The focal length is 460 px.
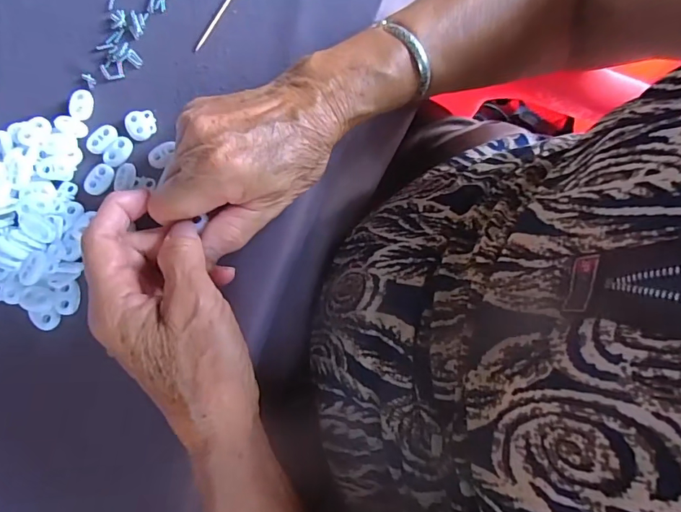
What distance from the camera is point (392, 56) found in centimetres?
27.5

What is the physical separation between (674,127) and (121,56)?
334 millimetres

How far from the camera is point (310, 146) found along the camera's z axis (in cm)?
25.6

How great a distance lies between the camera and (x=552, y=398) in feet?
0.585

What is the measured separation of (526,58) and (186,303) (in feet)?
0.893

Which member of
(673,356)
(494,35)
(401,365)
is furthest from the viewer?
(494,35)

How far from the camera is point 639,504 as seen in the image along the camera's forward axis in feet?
0.478

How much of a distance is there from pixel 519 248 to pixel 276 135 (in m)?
0.137

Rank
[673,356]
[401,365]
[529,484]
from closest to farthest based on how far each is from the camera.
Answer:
[673,356] < [529,484] < [401,365]

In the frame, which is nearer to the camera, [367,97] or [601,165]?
[601,165]

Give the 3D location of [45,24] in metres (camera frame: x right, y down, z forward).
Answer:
(-0.223, -0.174, 0.322)

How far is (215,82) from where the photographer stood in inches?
12.52

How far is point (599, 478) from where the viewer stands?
0.155 metres

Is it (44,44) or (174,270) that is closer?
(174,270)

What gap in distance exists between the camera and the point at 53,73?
0.316 metres

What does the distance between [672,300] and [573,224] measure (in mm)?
58

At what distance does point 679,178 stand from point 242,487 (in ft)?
0.709

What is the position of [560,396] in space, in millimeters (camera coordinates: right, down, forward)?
(80, 51, 176)

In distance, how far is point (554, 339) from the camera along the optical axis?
191mm

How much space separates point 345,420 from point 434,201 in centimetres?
15.2

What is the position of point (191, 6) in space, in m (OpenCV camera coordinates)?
(-0.114, -0.189, 0.333)

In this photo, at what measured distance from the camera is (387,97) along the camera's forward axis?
0.908ft

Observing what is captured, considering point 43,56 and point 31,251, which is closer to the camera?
point 31,251
